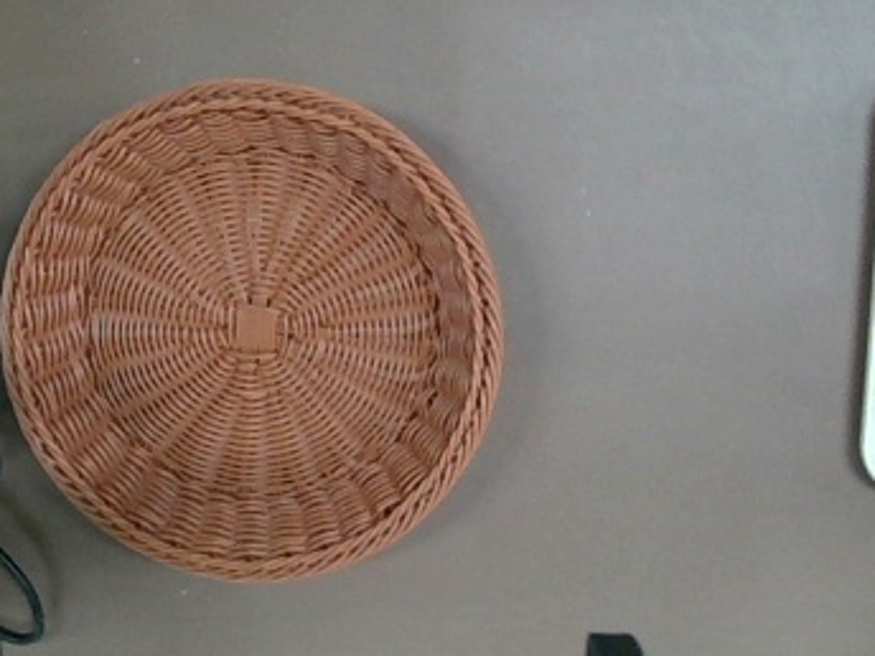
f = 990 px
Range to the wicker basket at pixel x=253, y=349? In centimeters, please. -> About 61.1 cm.
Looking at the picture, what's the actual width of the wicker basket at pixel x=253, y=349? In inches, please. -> About 11.2 in.
